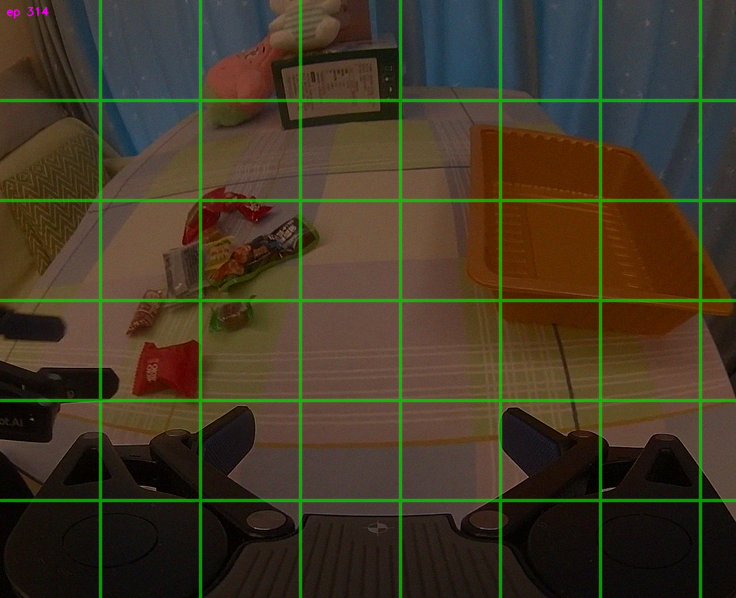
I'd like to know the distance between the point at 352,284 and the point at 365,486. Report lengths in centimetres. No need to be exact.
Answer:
17
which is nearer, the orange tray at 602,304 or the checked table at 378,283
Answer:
orange tray
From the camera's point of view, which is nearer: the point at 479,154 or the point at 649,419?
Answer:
point at 649,419
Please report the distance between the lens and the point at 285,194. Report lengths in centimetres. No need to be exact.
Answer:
44
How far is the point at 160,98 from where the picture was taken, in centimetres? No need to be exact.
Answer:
107
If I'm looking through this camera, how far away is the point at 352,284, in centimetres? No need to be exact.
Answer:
33
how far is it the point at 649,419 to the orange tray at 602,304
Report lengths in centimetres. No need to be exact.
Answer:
9
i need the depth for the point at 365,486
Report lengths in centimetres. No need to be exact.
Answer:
21
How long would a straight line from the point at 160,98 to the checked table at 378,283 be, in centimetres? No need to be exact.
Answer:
127
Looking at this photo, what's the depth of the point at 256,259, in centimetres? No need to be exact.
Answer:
34
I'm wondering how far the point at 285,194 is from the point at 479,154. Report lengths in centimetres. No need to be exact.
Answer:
23
